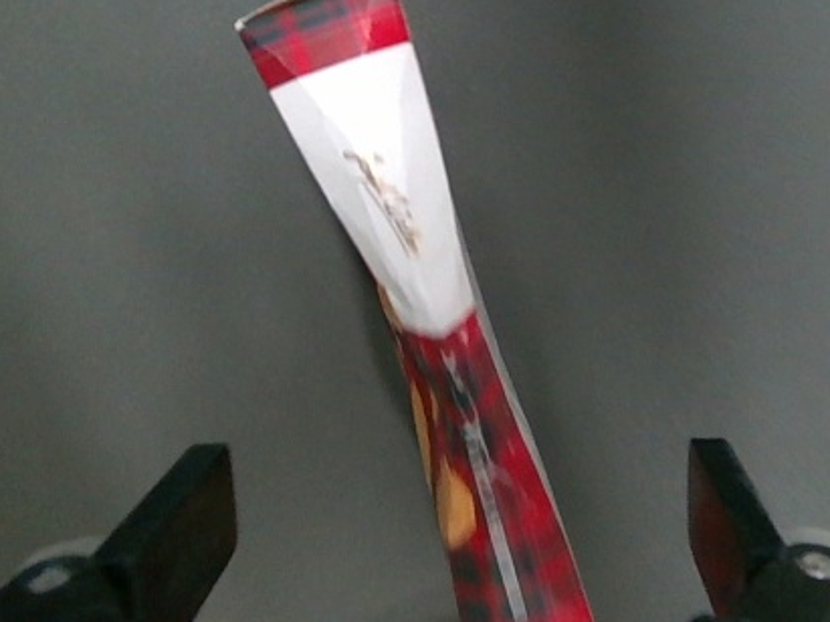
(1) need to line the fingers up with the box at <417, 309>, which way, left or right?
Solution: left
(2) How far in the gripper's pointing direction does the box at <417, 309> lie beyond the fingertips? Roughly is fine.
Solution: 0.05 m
